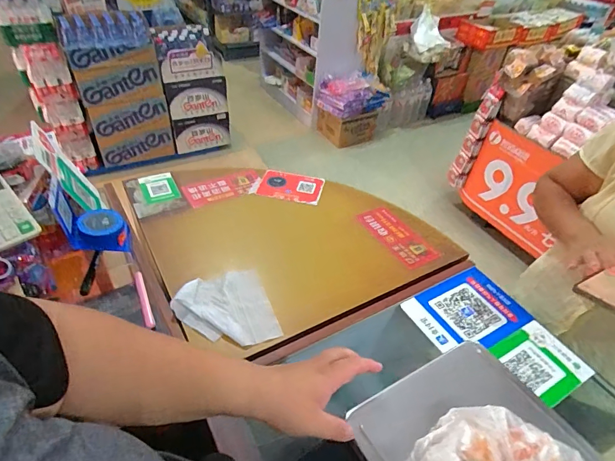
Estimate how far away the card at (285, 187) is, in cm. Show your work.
Endpoints: (259, 182), (321, 193)
True size ≈ 16.3 cm
Size in the image = √((321 - 259)² + (193 - 182)²) = 63 px
Focal length ≈ 400 px
Distance = focal length · true size / size in the image = 400 · 16.3 / 63 = 103.5 cm
